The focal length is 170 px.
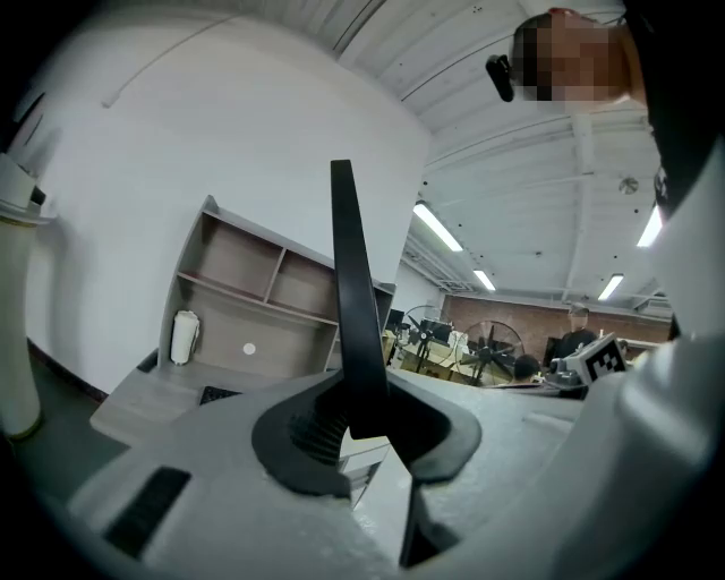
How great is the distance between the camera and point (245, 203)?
1.869 feet

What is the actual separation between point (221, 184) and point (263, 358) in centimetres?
75.2

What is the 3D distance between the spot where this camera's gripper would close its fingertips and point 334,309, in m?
0.684

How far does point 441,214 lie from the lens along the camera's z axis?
254.9cm

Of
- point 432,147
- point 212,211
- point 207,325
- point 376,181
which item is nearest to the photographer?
point 212,211

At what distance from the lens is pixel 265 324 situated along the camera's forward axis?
0.659 m

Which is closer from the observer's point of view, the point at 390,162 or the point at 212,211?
the point at 212,211

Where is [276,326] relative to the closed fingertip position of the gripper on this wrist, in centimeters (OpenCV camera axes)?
(-37.9, 11.8, 57.6)

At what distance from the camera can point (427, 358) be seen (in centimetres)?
218.8

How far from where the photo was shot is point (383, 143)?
936 millimetres

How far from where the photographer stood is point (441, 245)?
11.769 ft

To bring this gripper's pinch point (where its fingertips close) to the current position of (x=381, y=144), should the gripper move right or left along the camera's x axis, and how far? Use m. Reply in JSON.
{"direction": "right", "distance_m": 0.113}

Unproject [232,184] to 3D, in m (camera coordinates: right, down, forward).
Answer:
(-0.524, -0.418, 0.529)

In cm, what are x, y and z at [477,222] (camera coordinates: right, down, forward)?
(184.4, -104.3, 235.2)

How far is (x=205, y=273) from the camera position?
0.511 m

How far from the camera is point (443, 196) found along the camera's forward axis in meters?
2.140

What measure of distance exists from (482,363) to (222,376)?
216.4 centimetres

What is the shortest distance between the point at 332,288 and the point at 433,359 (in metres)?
1.998

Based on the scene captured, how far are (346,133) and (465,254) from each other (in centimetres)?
359.2

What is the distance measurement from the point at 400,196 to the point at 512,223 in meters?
2.246

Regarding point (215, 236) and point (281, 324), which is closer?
point (215, 236)

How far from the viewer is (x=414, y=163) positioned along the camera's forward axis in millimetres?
1111

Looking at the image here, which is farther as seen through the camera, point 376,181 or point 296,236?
point 376,181

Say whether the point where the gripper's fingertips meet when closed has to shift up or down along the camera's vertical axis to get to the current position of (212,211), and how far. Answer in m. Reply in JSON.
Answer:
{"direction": "up", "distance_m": 0.323}

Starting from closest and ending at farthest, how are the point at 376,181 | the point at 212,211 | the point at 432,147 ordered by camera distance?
the point at 212,211
the point at 376,181
the point at 432,147

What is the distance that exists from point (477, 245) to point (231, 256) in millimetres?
3725

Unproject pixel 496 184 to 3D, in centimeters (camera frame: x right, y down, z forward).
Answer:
(159.7, -123.4, 154.2)
